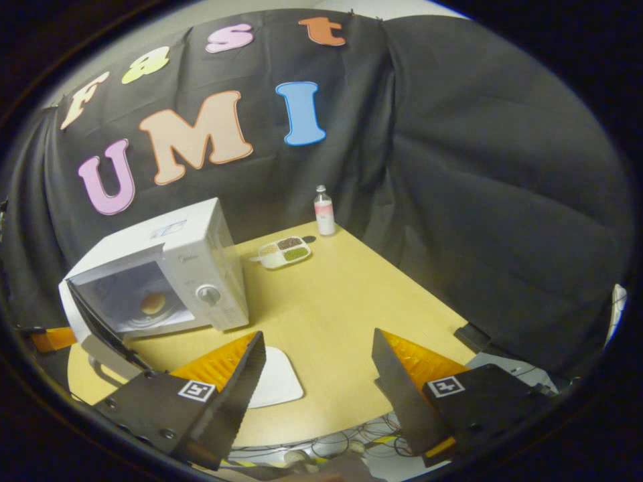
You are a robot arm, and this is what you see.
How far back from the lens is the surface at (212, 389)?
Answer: 2.3 inches
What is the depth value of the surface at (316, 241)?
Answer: 28.1 inches
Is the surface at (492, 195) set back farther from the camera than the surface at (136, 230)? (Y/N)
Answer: Y
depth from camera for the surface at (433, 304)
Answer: 15.4 inches
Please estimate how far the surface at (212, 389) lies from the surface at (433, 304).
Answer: 17.4 inches
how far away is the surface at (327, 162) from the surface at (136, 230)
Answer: 26.8 inches
